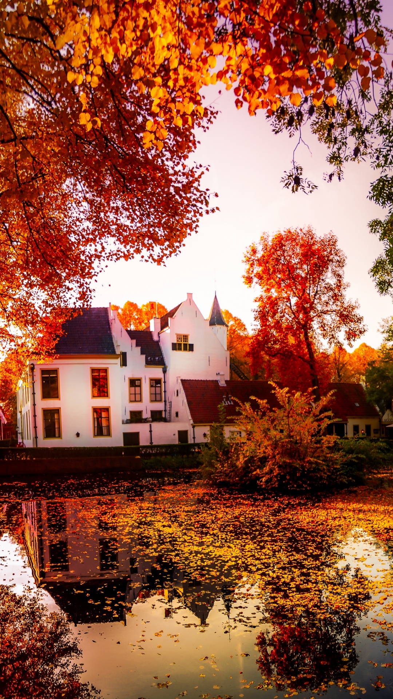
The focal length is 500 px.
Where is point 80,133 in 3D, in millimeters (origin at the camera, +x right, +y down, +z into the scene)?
(-1841, -3441, 7996)

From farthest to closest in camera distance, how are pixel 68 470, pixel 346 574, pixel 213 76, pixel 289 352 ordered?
pixel 289 352 > pixel 68 470 > pixel 346 574 > pixel 213 76

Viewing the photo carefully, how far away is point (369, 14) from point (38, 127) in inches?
219

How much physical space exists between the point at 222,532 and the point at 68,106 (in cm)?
749

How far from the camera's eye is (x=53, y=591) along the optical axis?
6.02 metres

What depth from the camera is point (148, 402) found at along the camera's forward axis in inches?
1441

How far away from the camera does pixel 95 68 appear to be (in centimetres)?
456

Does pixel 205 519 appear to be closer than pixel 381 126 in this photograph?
No

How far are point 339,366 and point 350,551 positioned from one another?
4839 centimetres

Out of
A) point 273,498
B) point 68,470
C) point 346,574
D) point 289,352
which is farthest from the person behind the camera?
point 289,352

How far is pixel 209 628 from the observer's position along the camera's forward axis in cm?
473

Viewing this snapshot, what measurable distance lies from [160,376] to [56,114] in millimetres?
31505

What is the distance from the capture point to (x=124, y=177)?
854 centimetres

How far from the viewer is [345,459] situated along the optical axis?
13.9m

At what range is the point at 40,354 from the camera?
2262 centimetres

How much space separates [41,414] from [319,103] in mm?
27359

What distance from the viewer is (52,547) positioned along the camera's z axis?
27.5ft

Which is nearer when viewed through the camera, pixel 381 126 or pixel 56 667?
pixel 56 667

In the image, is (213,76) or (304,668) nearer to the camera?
(304,668)

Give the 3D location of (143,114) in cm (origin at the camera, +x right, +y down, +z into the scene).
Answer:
(-89, -400, 854)

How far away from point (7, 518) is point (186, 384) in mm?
24078

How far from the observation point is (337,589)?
18.4 ft

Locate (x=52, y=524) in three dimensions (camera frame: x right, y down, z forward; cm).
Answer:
(-299, 364, 1041)
